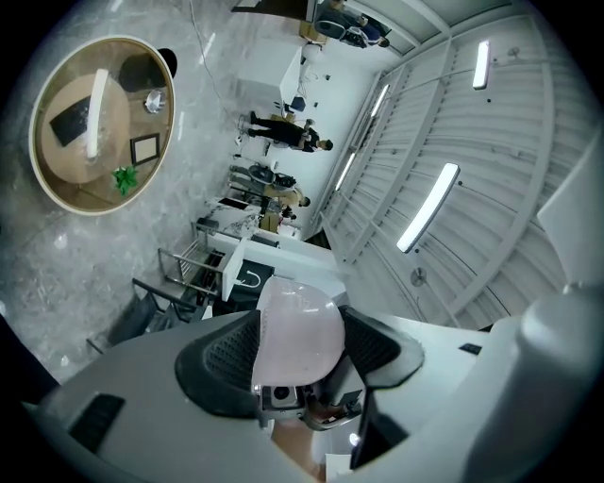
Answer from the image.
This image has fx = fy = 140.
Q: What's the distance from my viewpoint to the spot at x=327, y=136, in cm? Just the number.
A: 443.6
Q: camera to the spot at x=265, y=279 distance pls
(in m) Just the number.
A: 2.171
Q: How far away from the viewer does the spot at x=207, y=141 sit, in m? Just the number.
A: 1.327
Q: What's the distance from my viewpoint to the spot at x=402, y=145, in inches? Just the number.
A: 92.5
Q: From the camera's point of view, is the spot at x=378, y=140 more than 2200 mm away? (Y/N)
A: Y
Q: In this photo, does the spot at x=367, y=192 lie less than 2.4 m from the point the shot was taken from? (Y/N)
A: N
